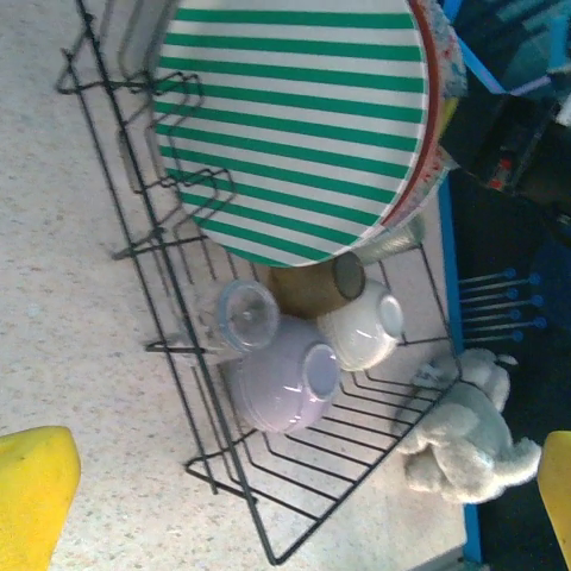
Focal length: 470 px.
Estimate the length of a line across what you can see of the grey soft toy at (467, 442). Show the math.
True span ≈ 21.3 cm
Edges: (443, 357), (484, 501)
Span in the image = √((484 - 443)² + (501 - 357)²) = 150 px
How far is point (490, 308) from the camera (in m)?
0.82
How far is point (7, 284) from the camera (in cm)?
33.1
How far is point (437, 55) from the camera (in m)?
0.31
